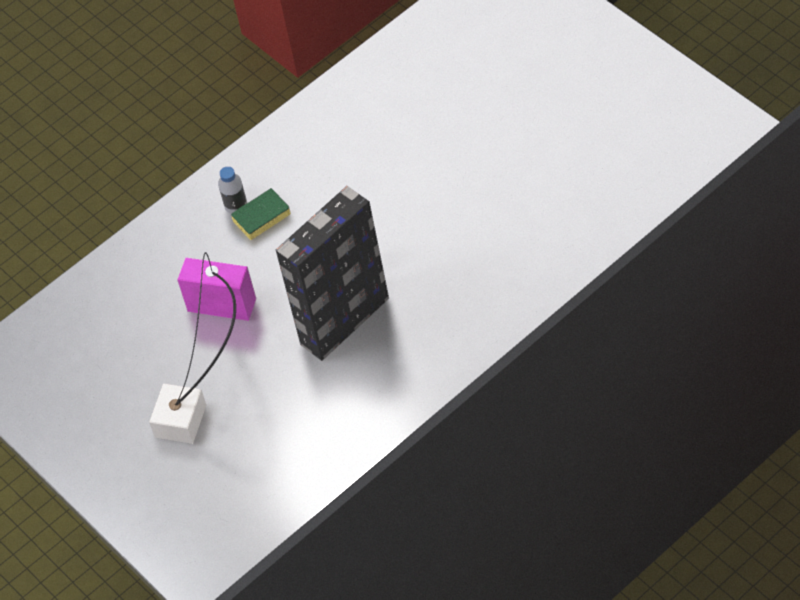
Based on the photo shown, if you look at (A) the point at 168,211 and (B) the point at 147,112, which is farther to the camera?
(B) the point at 147,112

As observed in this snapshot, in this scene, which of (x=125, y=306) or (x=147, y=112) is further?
(x=147, y=112)

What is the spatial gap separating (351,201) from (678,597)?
4.363ft

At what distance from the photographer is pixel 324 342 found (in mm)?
4577

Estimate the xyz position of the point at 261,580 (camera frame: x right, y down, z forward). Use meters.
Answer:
(-0.232, 0.470, 4.101)

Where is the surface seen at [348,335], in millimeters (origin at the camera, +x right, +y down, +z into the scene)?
(-97, 67, 4631)

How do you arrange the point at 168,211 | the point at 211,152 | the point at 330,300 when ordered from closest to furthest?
the point at 330,300 < the point at 168,211 < the point at 211,152

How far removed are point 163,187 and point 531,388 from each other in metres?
1.890

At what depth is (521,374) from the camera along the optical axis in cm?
432.9

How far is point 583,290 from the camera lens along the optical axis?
4344 mm

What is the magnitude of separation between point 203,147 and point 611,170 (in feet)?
5.218

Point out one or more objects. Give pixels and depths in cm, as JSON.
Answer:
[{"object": "bottle", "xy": [231, 189], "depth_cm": 477.3}, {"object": "sponge", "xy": [261, 213], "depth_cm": 479.6}]

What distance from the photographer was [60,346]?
15.412 ft

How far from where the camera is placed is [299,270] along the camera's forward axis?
437.0 cm

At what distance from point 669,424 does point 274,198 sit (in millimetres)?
912

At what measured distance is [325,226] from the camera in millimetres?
4402

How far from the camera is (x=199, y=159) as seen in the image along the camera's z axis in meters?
6.074

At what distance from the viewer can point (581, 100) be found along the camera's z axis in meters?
4.901
